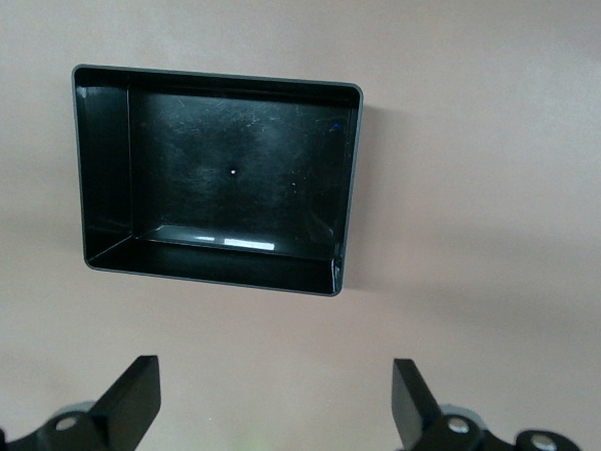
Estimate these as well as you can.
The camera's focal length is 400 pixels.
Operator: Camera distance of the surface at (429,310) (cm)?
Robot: 56.5 cm
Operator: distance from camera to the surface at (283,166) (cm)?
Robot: 53.8 cm
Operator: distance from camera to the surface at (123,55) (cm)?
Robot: 52.7 cm
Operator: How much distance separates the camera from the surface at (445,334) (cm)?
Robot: 57.1 cm
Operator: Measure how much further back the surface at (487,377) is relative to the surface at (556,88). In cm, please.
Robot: 10.5 cm
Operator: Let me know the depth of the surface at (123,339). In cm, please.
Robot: 63.6 cm
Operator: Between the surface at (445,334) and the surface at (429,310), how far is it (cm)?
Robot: 4.6 cm
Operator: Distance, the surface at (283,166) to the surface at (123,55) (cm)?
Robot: 25.9 cm
